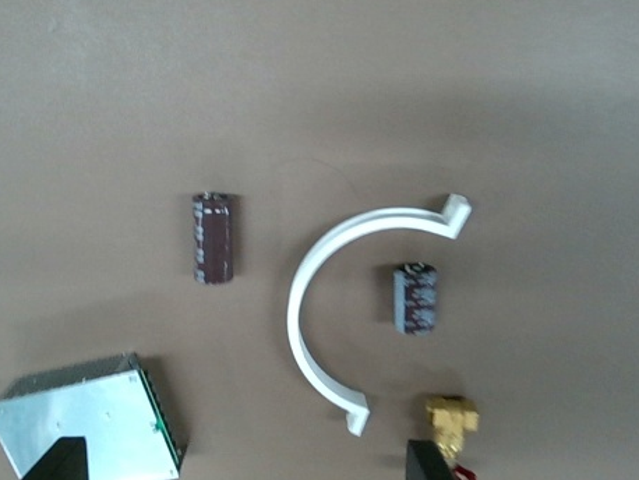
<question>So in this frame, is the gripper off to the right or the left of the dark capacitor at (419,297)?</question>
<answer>Left.</answer>
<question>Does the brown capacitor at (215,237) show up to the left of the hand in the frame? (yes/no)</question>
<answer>Yes.</answer>
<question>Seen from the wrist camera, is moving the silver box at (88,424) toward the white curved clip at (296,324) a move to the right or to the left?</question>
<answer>Right.</answer>
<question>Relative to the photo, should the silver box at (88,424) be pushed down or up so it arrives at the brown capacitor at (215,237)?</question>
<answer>Up.</answer>
